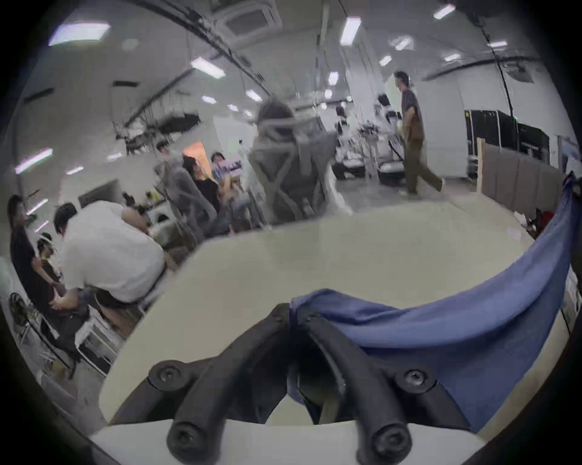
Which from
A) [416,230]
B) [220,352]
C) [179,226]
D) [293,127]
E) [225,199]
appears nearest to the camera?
[220,352]

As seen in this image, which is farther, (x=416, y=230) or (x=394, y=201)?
(x=394, y=201)

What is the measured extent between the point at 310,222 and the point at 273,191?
11.52 inches

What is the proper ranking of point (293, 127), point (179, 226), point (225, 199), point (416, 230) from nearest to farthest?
1. point (416, 230)
2. point (293, 127)
3. point (225, 199)
4. point (179, 226)

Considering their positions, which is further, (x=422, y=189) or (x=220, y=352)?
(x=422, y=189)

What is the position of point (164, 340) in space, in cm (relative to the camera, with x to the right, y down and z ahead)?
(-45.1, 38.2, 42.2)

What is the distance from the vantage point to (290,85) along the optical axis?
18.048 feet

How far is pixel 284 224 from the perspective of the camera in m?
1.145

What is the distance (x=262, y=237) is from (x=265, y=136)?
1.750ft

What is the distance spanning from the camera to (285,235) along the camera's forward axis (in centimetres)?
88.7

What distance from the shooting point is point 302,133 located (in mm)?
774

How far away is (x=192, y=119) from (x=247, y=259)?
7017 millimetres

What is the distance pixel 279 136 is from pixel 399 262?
0.767 meters

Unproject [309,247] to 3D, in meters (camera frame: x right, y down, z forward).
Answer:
(0.079, 0.060, 0.733)

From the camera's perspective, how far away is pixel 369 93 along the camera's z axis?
12.435 feet

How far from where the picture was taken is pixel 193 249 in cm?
189.2

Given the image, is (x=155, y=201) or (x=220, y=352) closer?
(x=220, y=352)

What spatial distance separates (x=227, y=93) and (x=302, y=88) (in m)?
3.077

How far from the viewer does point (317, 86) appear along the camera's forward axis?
17.740 ft

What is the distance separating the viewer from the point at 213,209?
4.463 feet

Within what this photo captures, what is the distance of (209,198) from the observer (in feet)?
4.392

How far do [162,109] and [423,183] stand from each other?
8.650 m

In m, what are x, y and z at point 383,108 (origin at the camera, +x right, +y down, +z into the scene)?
(1.489, -2.005, 2.044)
